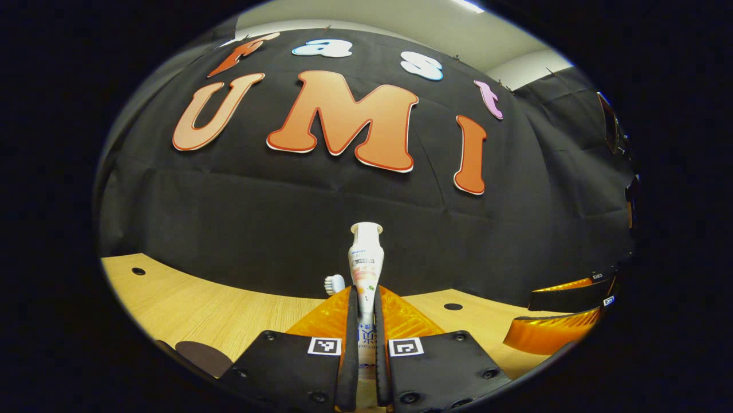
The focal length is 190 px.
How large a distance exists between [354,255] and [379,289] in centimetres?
3.9

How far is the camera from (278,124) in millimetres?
370

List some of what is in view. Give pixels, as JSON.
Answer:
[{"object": "ceiling lamp", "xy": [469, 6]}]

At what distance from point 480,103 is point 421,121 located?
0.443 metres

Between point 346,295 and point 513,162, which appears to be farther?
point 513,162

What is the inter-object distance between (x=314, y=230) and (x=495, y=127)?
0.868m

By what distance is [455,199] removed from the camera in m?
0.516

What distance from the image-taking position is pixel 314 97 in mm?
386

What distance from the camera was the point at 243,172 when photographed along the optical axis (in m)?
0.354

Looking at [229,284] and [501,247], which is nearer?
[229,284]

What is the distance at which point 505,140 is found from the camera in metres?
0.606

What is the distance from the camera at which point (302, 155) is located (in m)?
0.395

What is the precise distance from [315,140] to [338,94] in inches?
6.95

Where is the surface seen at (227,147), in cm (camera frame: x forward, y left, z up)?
(33.5, 35.1, 18.2)

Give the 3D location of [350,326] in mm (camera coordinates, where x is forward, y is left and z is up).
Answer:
(79, 8, -69)

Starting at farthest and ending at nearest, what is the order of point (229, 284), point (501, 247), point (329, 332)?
point (501, 247), point (229, 284), point (329, 332)

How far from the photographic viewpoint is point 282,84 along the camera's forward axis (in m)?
0.360

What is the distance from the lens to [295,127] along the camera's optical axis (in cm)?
38.1
